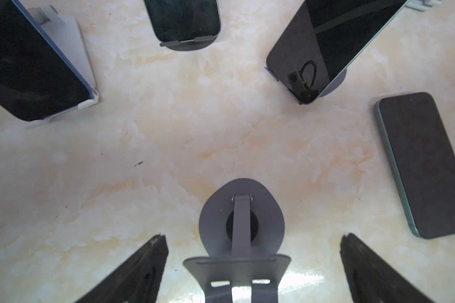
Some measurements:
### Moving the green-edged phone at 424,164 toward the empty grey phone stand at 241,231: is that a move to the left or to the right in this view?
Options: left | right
left

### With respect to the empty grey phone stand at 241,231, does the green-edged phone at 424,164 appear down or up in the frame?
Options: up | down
up

